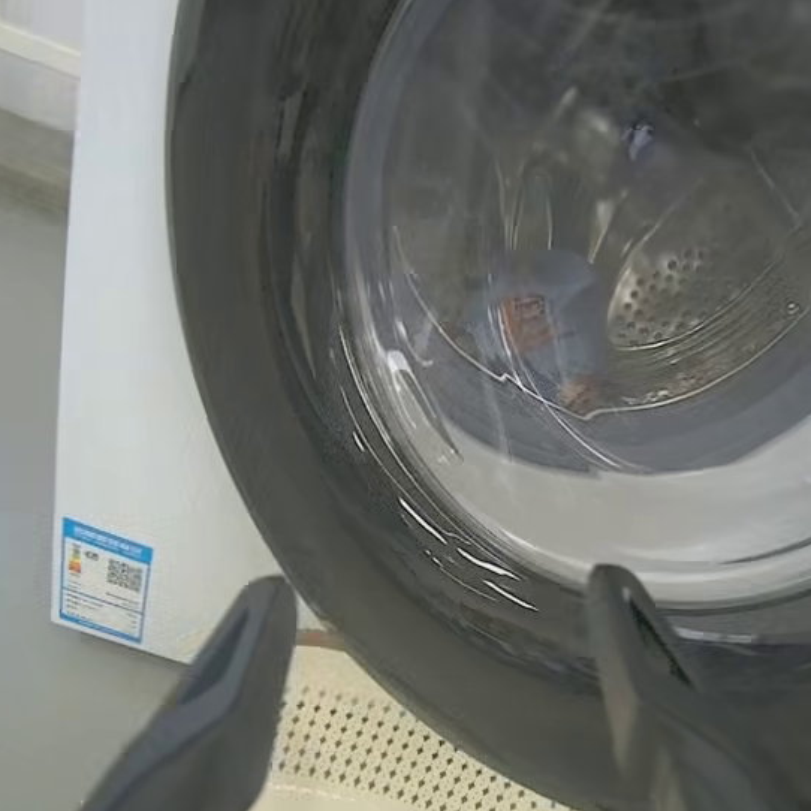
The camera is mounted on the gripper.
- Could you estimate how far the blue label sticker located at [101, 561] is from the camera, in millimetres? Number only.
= 523
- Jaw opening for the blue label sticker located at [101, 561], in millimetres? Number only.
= 66
